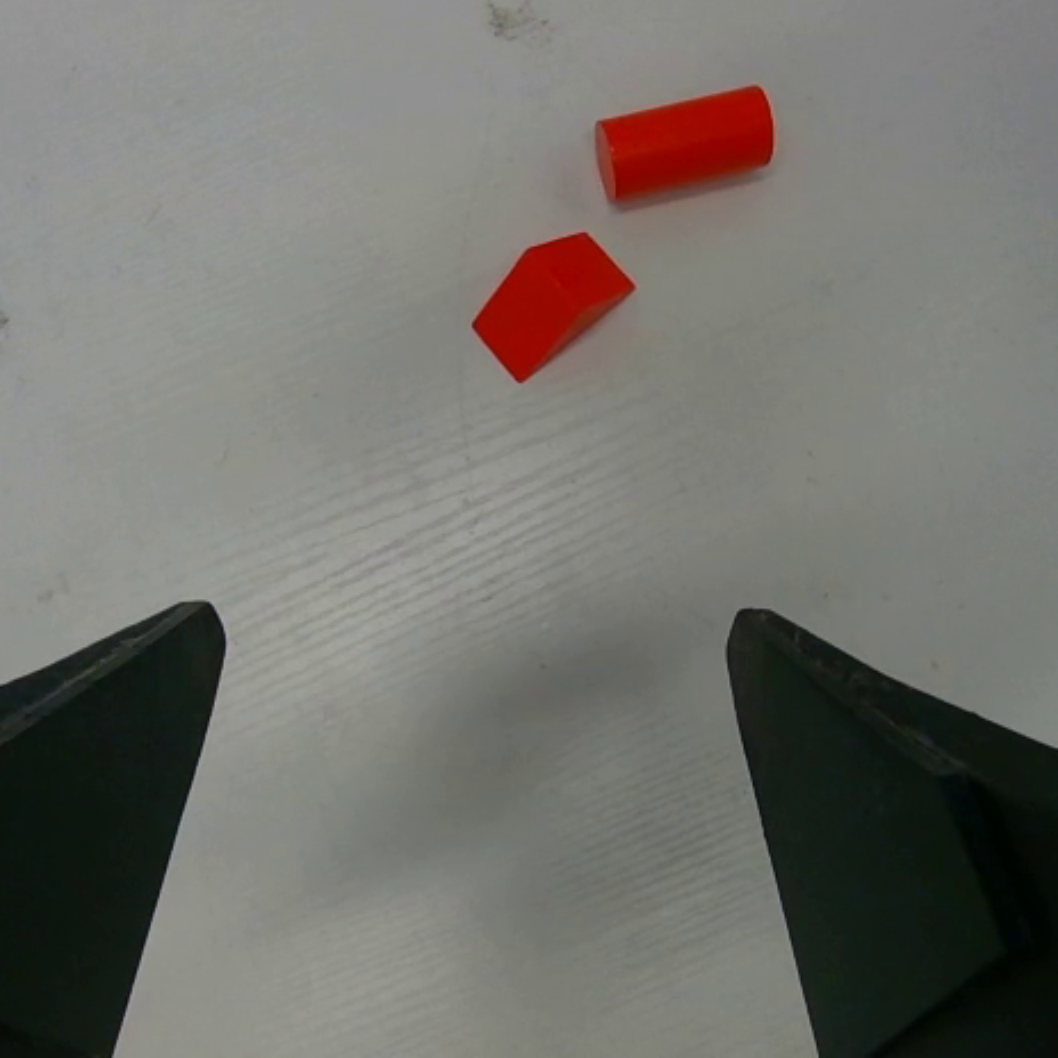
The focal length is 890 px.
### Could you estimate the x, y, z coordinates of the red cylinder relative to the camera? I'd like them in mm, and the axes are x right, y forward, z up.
62, 263, 116

